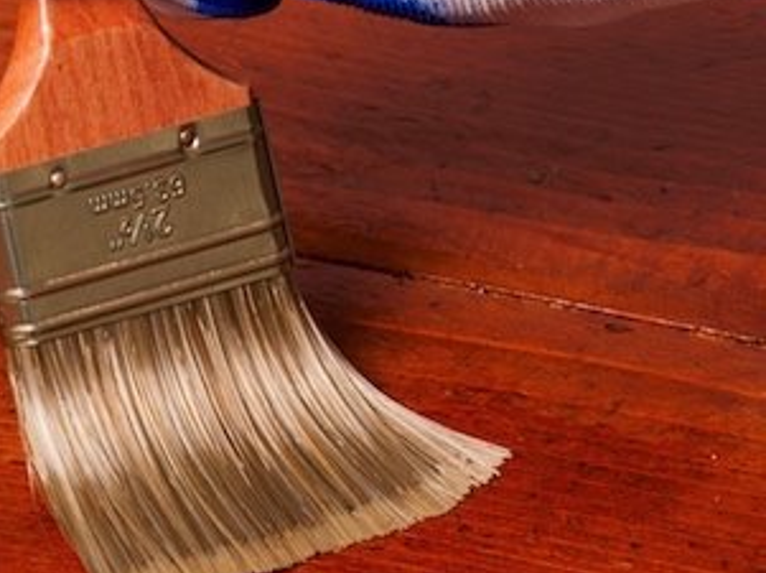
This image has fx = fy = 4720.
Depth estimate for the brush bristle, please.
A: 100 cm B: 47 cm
A
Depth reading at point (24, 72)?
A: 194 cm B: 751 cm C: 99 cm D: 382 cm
C
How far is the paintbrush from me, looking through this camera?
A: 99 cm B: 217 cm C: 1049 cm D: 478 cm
A
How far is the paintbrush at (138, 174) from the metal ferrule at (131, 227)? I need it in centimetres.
1 cm
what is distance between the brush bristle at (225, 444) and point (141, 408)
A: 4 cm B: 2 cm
B
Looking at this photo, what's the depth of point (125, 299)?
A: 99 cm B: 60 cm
A
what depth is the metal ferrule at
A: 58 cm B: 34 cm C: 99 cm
C
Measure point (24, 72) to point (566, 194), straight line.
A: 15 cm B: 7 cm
A
